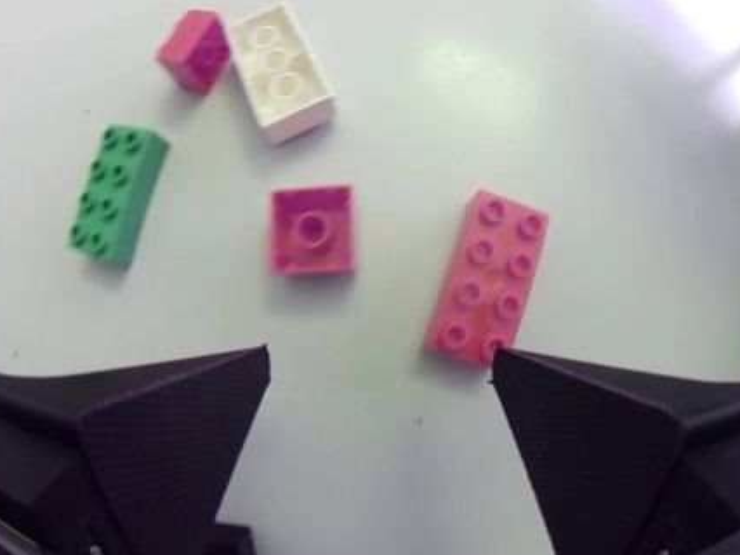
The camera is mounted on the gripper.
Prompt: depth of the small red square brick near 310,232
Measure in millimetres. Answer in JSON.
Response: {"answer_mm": 144}

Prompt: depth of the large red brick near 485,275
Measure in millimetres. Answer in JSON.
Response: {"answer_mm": 141}

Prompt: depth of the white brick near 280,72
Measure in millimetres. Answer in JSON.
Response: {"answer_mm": 152}

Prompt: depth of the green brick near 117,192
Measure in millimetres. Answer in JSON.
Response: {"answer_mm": 149}

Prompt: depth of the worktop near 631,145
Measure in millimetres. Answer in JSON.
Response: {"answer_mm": 167}

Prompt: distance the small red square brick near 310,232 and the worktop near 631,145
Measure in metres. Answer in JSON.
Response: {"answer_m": 0.164}

